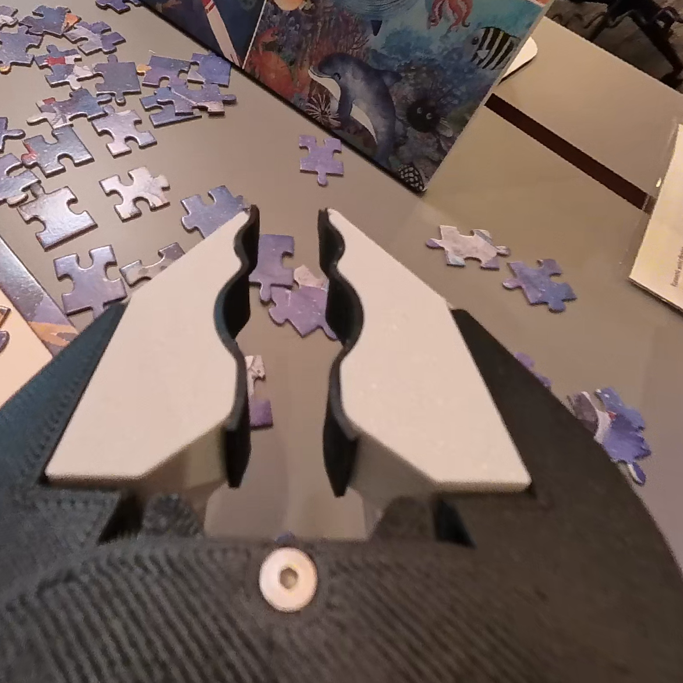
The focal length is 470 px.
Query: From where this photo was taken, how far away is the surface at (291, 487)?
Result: Maybe 8 in.
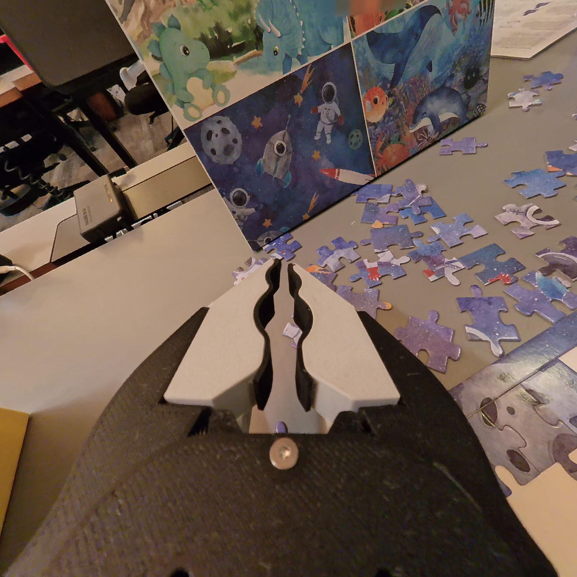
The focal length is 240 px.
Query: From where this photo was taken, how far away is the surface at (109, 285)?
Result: Maybe 10 in.
